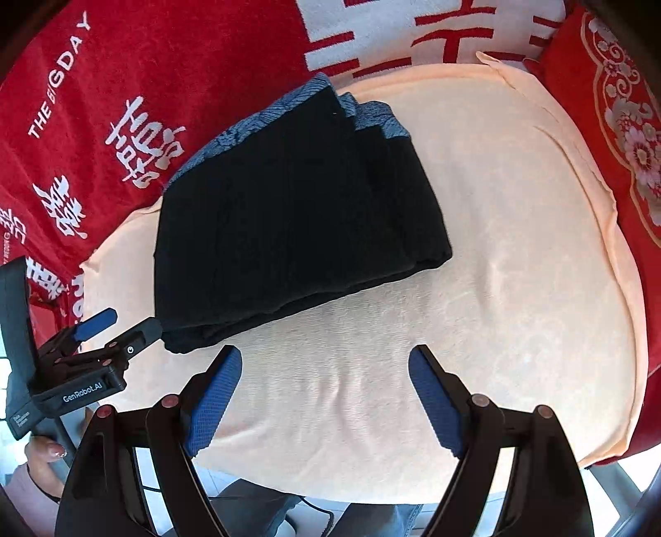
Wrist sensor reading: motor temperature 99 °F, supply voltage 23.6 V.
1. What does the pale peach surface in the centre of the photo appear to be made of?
It appears to be made of soft fabric.
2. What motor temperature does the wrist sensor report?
99 °F
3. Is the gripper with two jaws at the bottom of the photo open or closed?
The gripper is open.
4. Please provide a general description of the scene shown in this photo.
A folded black item with a blue patterned edge lies on a pale peach surface, surrounded by red textiles bearing white characters and floral decoration. The jaws of a gripper extend into view from the bottom, and a person's hand is visible at the lower left near another black gripping device.
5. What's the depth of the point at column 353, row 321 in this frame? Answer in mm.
203 mm
